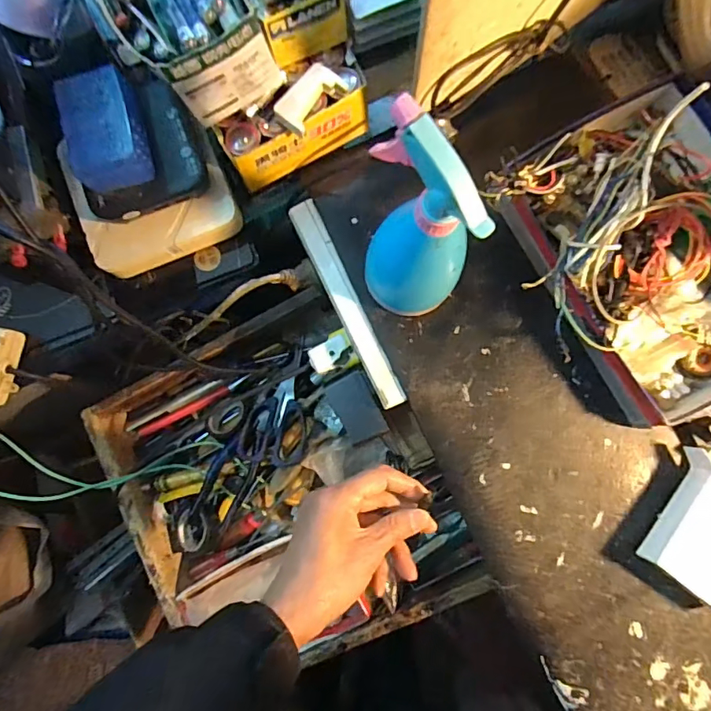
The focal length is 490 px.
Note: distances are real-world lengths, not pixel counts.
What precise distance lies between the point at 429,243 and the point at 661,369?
26.6 centimetres

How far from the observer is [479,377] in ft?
1.52

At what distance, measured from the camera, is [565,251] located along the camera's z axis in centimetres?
41.8

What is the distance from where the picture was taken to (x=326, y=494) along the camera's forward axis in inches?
14.71

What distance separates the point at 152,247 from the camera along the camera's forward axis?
460 mm

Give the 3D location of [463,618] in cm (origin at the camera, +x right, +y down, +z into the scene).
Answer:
(25.8, 62.7, 116.3)

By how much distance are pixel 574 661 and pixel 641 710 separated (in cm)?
6.8

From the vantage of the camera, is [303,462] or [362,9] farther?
[303,462]

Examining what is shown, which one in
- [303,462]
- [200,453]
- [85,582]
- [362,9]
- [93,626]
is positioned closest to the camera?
[362,9]

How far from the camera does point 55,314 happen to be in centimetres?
51.3

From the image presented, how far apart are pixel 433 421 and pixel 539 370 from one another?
0.11 m

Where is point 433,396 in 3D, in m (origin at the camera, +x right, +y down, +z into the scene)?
(0.074, 0.039, 0.459)

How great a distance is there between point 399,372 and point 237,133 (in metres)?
0.26

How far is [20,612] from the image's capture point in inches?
29.60

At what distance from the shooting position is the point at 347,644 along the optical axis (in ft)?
1.77

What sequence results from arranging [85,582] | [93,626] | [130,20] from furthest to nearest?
[93,626] > [85,582] > [130,20]

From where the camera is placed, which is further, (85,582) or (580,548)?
(85,582)

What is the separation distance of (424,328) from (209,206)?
0.23 meters

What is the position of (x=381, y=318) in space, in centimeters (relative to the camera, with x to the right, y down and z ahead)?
(2.4, -3.6, 46.7)

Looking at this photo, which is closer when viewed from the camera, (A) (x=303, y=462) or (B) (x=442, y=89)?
(B) (x=442, y=89)

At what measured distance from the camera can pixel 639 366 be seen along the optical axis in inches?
17.06

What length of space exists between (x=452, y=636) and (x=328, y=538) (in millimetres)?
967

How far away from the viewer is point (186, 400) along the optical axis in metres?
0.65
